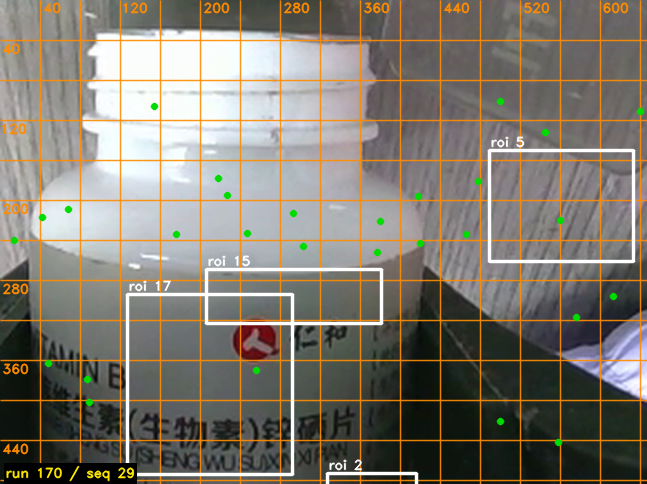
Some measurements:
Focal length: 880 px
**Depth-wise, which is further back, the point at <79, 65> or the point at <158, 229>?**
the point at <79, 65>

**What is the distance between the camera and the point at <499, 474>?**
8.0 cm

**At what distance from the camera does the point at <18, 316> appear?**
10.9 cm

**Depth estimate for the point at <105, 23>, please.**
14.5 cm

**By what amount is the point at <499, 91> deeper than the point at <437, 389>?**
2.0 cm

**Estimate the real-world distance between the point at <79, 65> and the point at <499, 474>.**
10.6 cm

